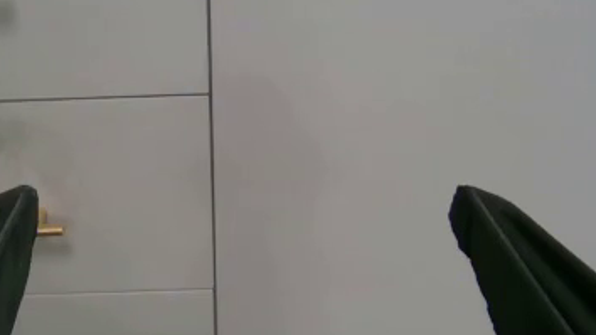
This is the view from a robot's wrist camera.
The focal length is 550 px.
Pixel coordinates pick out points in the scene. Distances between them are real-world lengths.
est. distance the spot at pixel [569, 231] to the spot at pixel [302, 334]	27.1 cm
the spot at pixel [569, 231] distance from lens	53.1 cm
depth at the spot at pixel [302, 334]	58.0 cm
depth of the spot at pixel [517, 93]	41.9 cm
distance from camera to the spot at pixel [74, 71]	35.0 cm
